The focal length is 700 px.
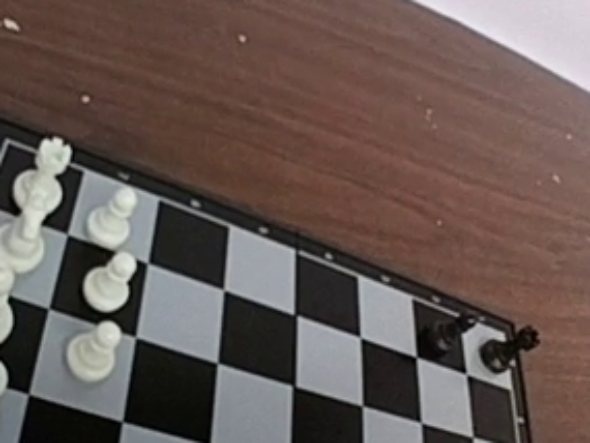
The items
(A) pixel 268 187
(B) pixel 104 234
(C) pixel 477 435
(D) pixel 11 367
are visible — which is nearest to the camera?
(D) pixel 11 367

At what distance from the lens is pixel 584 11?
65.0 centimetres

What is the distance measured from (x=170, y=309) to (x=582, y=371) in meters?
0.282

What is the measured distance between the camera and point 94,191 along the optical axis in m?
0.256

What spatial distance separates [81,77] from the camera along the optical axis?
1.013 ft

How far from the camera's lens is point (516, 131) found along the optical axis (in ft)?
1.754

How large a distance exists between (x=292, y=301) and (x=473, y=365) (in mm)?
102

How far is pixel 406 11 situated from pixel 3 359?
1.468 ft

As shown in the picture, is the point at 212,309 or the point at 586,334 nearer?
the point at 212,309

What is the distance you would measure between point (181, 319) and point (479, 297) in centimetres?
20.0

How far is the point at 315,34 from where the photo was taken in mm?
443

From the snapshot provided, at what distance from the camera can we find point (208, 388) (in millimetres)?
236

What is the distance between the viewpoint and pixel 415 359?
302mm

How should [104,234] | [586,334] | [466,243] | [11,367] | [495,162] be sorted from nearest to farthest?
[11,367] → [104,234] → [466,243] → [586,334] → [495,162]

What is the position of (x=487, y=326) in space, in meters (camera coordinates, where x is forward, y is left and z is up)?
(0.345, -0.099, -0.052)

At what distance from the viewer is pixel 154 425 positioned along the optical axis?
8.53 inches

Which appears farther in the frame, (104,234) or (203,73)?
(203,73)

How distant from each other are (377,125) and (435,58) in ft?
0.450

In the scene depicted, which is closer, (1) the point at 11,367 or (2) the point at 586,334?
(1) the point at 11,367

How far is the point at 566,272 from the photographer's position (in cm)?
45.8

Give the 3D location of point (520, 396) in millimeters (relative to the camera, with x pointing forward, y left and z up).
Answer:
(330, -114, -85)

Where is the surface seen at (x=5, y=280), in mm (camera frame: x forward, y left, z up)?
(181, 80, -16)

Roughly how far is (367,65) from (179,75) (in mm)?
157
